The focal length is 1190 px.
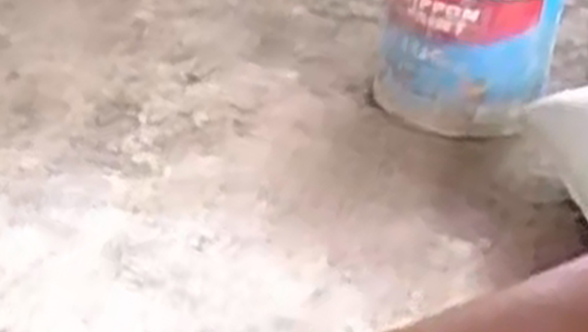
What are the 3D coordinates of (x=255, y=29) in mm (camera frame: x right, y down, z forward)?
(-45, -160, 1404)

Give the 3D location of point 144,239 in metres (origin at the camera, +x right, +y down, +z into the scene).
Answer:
(-0.130, 0.064, 1.036)

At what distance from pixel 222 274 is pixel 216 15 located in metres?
0.484

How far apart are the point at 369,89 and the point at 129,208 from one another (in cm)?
27.6

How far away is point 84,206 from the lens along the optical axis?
1.056m

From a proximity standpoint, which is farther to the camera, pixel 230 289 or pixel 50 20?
pixel 50 20

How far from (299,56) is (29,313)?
0.474 metres

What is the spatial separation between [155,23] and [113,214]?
0.340 m

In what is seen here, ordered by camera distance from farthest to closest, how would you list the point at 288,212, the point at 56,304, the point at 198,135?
the point at 198,135 > the point at 288,212 > the point at 56,304

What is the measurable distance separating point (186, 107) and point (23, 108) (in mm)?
171

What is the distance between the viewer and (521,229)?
109.4 cm

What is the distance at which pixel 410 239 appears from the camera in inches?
41.51

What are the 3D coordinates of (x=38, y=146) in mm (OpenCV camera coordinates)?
(-243, -19, 1119)

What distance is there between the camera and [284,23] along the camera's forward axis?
1372 mm

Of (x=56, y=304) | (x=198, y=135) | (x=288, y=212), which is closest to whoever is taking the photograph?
(x=56, y=304)

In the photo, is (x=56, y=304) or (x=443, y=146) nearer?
(x=56, y=304)

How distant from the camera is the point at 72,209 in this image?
1.051 meters

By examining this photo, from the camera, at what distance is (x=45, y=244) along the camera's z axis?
1.014 meters

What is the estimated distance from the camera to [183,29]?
134.9 cm

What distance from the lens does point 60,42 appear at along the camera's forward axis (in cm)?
129.5

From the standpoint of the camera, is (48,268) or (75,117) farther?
(75,117)

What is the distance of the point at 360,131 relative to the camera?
1179mm

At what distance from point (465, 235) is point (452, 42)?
19.5 centimetres
